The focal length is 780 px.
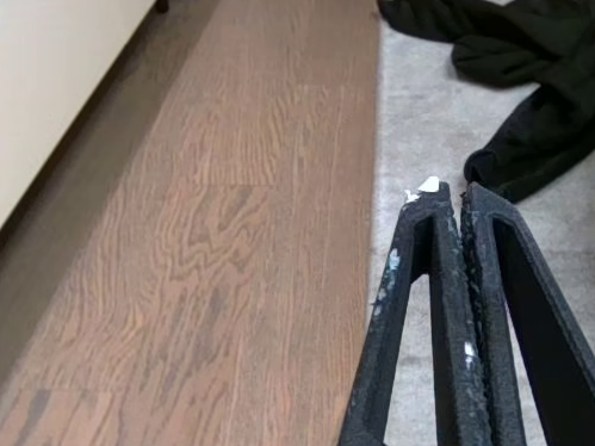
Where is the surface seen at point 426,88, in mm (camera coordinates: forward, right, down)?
(1397, 235, -242)

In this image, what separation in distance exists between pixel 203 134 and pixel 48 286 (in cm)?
39.1

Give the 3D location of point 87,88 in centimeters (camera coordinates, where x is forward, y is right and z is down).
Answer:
(121.7, -31.0, -20.0)

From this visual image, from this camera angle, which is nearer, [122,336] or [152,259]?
[122,336]

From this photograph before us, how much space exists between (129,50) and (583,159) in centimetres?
91.1

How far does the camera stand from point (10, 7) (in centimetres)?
99.4

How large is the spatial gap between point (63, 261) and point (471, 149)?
0.640 m

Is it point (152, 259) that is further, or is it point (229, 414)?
point (152, 259)

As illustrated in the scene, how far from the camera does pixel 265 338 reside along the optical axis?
98.7cm

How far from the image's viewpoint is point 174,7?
1.728 meters

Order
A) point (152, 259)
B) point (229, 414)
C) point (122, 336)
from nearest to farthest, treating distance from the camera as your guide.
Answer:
point (229, 414)
point (122, 336)
point (152, 259)

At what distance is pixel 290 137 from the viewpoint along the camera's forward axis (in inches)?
51.80

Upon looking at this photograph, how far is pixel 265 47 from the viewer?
5.141 ft

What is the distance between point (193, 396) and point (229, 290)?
0.568 feet

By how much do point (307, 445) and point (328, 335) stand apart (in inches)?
6.31

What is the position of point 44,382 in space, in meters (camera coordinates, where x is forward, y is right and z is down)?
(0.970, -0.300, 0.193)

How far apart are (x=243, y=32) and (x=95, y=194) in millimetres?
546

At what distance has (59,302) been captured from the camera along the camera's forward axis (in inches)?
42.18

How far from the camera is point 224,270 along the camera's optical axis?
3.563ft

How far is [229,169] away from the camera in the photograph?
126.5 cm

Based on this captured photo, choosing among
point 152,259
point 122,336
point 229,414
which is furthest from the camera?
point 152,259

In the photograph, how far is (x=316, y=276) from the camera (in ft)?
3.476
